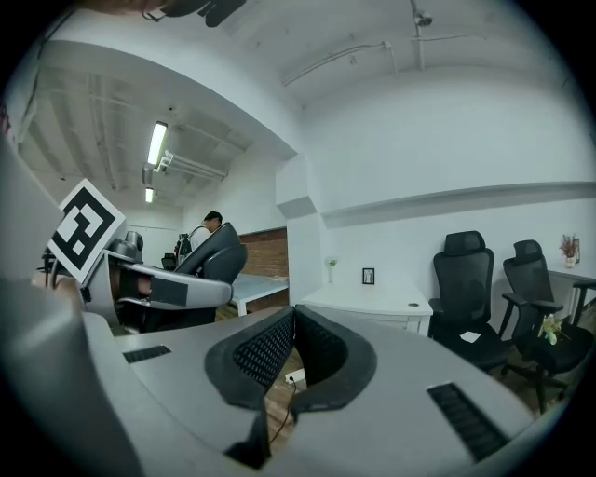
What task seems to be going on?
No clear task is visible; the gripper is empty and facing an office room.
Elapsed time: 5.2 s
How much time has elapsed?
5.2 seconds
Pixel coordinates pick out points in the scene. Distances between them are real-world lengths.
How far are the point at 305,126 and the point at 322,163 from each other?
About 0.67m.
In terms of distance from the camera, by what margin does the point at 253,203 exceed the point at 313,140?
About 0.60m.
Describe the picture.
A fisheye view from a gripper shows a white-walled office with black chairs, white tables and a person in the background.
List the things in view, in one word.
Furniture
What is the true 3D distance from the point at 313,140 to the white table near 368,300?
About 1.68m.
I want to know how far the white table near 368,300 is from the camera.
About 0.82m.
